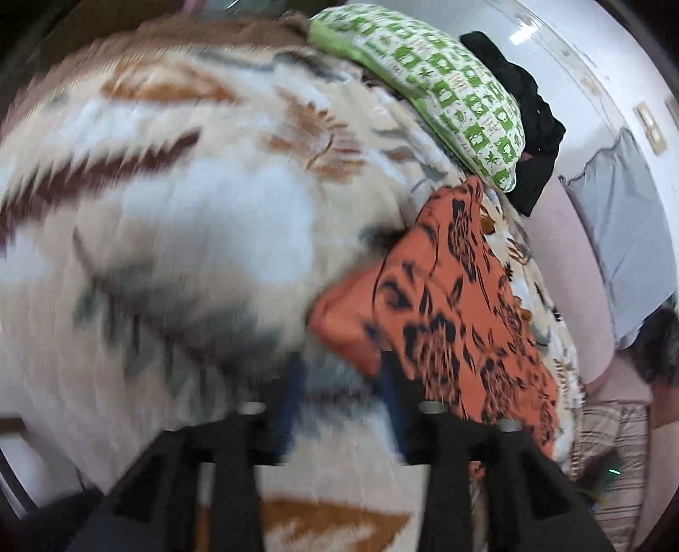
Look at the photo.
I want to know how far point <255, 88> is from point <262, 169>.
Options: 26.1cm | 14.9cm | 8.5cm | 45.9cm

14.9cm

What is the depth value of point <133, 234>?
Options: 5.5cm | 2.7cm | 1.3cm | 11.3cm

11.3cm

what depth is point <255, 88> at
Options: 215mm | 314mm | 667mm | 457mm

215mm

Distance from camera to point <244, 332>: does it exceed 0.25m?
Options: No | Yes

No

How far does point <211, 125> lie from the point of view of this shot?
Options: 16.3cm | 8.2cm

16.3cm

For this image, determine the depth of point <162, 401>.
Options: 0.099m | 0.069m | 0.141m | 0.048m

0.099m

